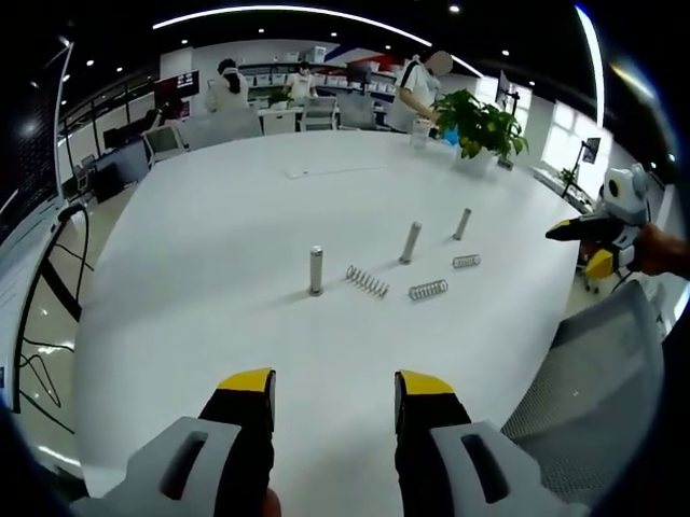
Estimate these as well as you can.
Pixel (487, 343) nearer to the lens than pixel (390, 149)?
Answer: Yes
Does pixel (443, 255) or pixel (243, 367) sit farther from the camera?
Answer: Pixel (443, 255)
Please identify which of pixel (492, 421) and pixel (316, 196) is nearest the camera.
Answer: Pixel (492, 421)
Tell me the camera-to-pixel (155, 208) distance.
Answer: 379 mm
